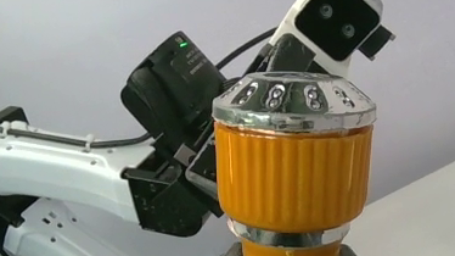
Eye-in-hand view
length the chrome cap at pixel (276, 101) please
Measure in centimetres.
Approx. 3.6 centimeters
